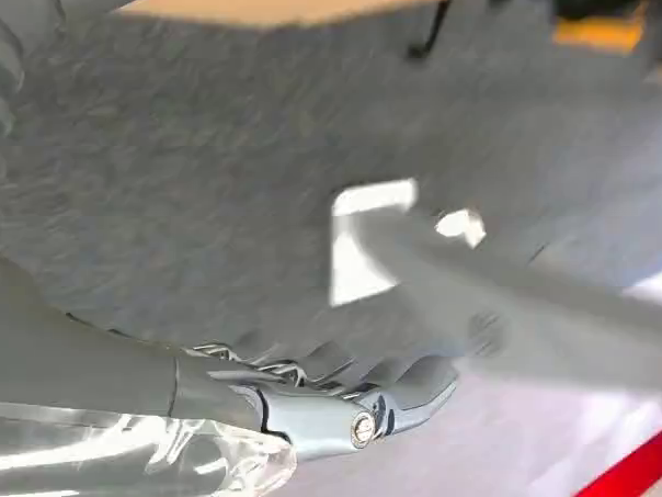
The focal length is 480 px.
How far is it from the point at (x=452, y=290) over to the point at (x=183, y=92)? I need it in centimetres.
70 cm
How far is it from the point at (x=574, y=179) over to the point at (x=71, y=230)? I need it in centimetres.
187 cm
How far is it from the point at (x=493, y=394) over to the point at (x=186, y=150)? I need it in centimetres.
166 cm
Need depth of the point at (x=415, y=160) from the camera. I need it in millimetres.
1419 mm
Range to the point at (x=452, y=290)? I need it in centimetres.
103 cm
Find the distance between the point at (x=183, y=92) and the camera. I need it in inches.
38 in
